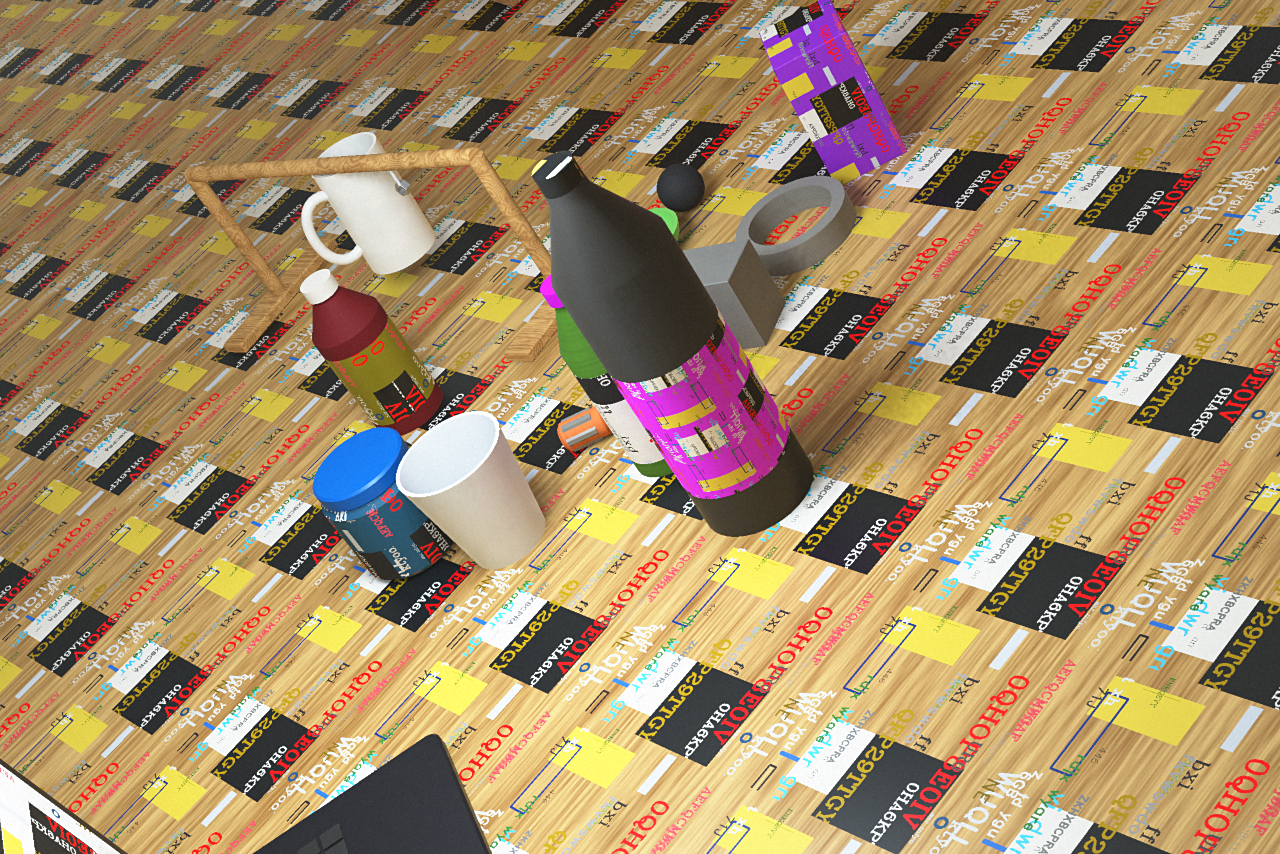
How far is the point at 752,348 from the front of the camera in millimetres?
1733

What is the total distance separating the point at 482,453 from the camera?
5.565 feet

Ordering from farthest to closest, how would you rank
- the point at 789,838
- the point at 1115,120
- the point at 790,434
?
the point at 1115,120, the point at 790,434, the point at 789,838

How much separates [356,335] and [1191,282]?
0.698 metres

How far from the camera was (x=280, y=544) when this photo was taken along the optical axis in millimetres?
1863

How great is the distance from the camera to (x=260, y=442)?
6.603ft

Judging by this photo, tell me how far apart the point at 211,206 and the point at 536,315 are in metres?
0.413

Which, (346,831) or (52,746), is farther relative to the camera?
(52,746)

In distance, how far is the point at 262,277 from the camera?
2184mm

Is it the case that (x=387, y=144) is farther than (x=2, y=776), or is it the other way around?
(x=387, y=144)

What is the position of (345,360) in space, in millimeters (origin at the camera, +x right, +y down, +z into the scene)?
(-250, -56, 1849)

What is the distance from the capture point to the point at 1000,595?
4.561 ft

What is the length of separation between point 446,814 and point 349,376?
0.505m

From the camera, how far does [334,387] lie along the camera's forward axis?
2021 mm

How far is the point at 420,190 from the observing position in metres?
2.242

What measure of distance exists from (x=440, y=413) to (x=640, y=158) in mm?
341

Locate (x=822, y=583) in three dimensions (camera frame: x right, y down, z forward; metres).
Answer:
(0.124, 0.106, 1.483)
